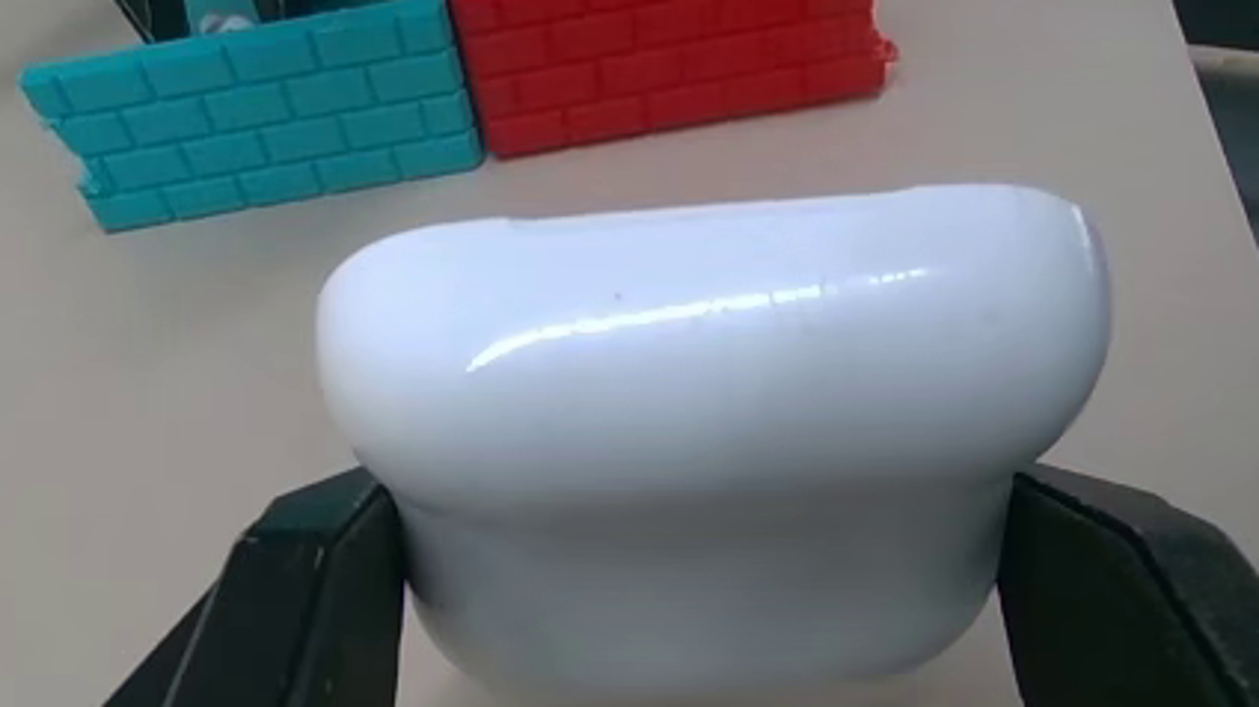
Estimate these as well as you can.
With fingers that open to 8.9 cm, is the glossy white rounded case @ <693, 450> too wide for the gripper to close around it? no
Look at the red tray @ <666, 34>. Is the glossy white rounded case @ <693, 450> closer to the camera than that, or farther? closer
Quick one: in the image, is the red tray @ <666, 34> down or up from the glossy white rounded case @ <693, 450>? up
